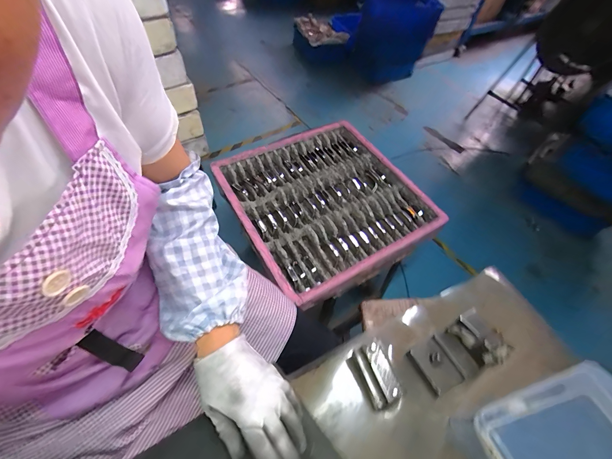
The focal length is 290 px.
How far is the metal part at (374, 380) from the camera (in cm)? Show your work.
Opposite edges: (364, 345), (391, 406)
Real size ≈ 8.5 cm
Size in the image = √((391 − 364)² + (406 − 345)²) = 67 px
Distance = focal length × real size / size in the image = 290 × 8.5 / 67 = 36.8 cm
